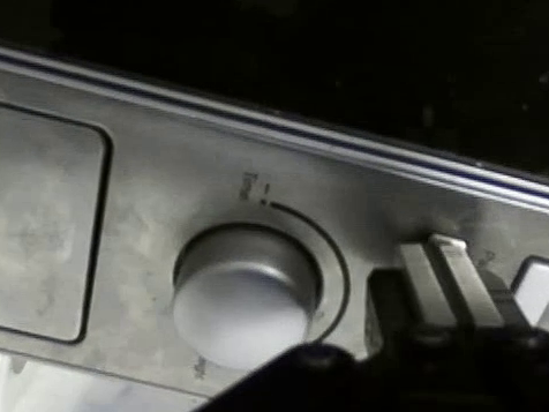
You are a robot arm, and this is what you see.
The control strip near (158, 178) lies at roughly 176 mm from the camera.
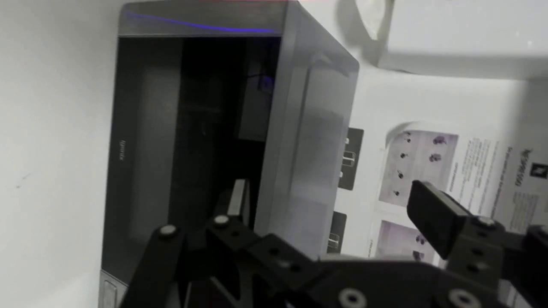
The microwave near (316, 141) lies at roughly 397 mm from the camera.
